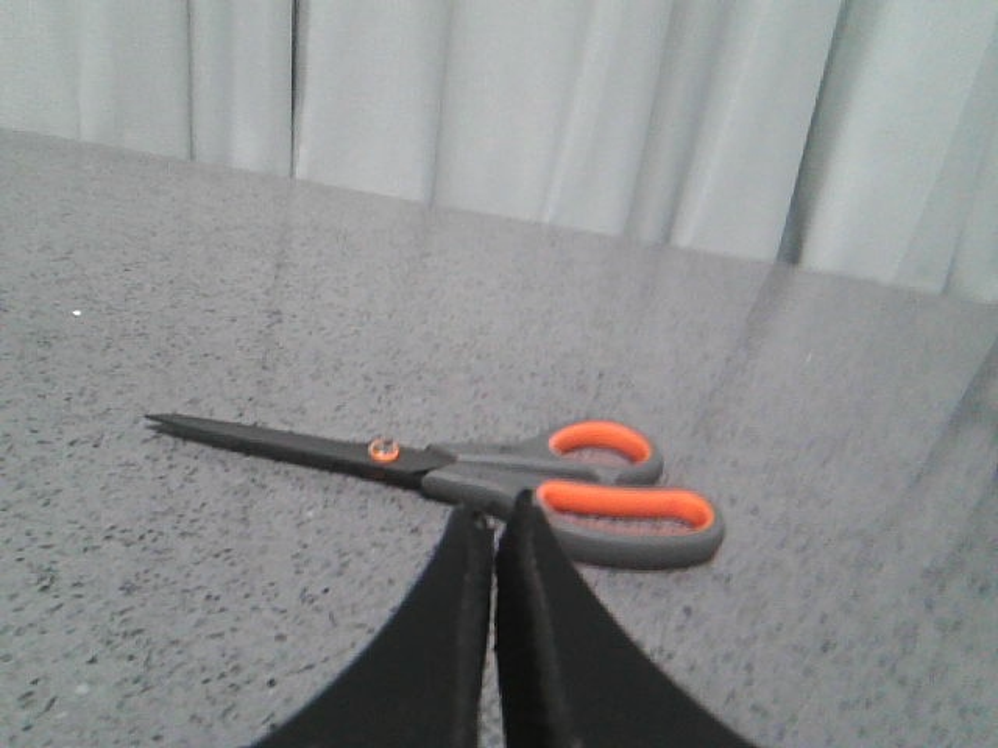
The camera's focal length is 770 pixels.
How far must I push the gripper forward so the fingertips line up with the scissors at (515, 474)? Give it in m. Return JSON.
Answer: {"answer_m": 0.135}
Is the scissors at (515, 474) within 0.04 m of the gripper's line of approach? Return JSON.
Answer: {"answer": false}
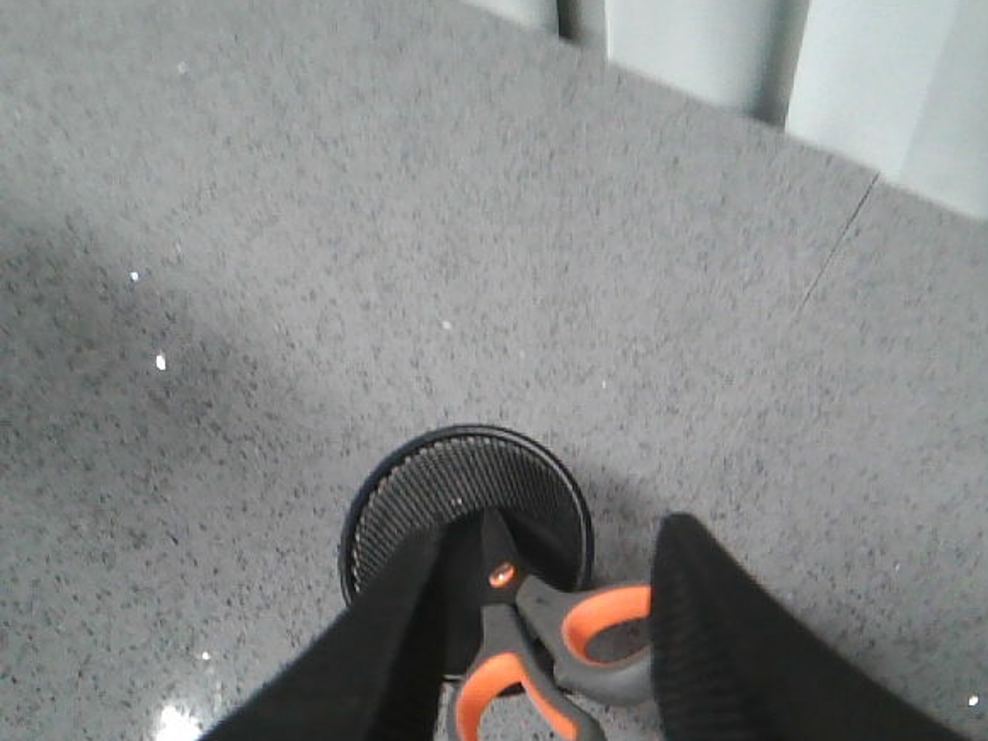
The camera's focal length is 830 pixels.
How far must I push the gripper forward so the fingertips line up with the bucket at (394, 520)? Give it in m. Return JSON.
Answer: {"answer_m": 0.176}
